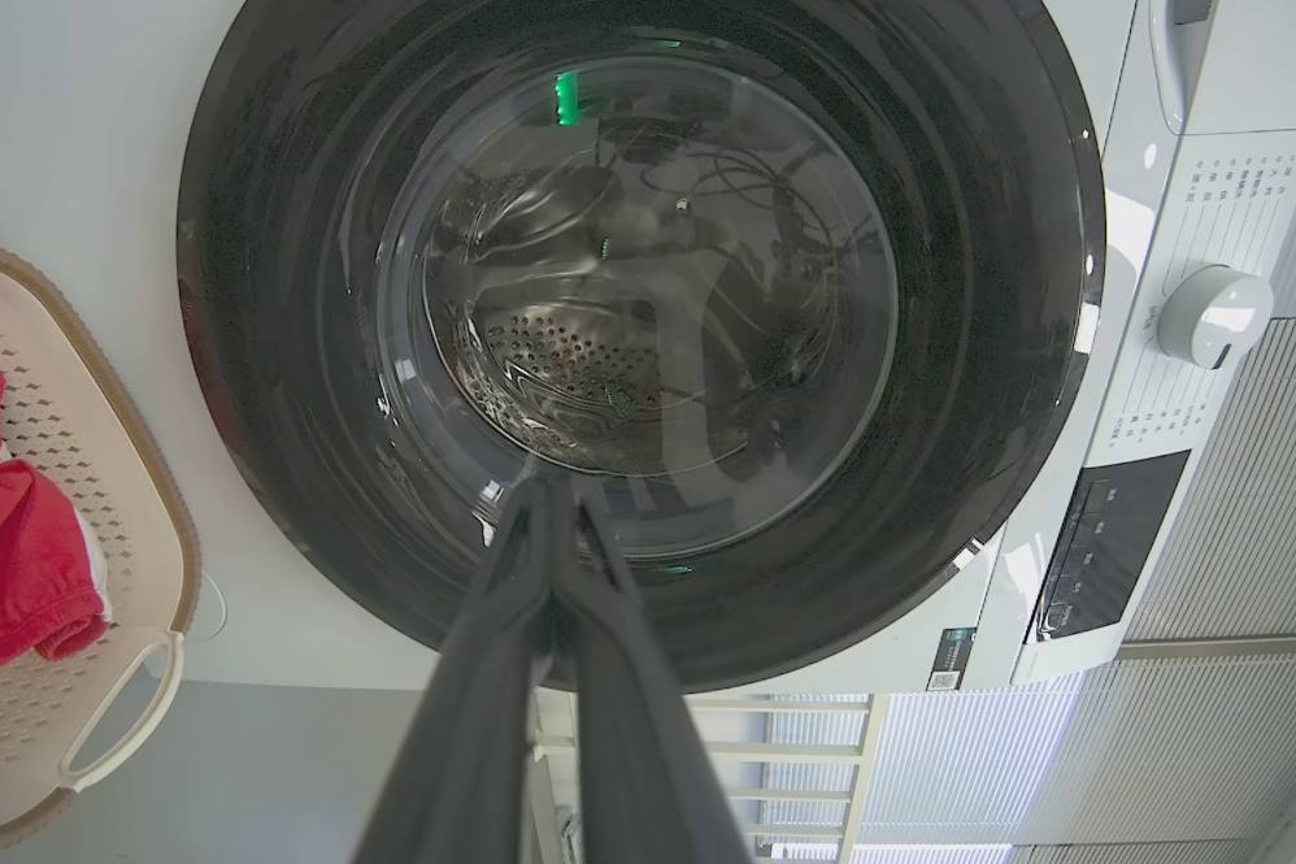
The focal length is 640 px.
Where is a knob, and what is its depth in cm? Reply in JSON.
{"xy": [1214, 316], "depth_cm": 31.1}
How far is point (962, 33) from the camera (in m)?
0.251
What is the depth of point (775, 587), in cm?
37.9
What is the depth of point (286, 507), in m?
0.370
